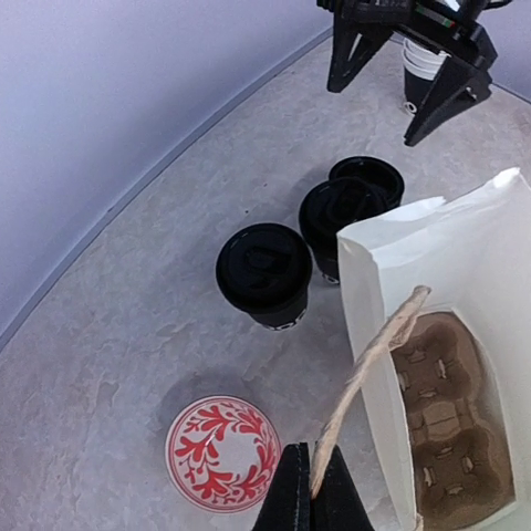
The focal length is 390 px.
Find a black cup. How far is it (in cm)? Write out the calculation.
Pixel: (263, 266)
Opposite edges: (226, 243), (306, 297)
Size in pixels = √((306 - 226)² + (297 - 243)²) = 97 px
Real size ≈ 8.8 cm
Distance from the camera = focal length × real size / size in pixels = 390 × 8.8 / 97 = 35.4 cm
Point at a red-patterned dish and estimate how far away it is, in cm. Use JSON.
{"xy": [221, 441], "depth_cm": 37.5}
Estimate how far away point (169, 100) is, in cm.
53.8
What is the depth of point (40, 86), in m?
0.359
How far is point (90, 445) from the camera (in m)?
0.393
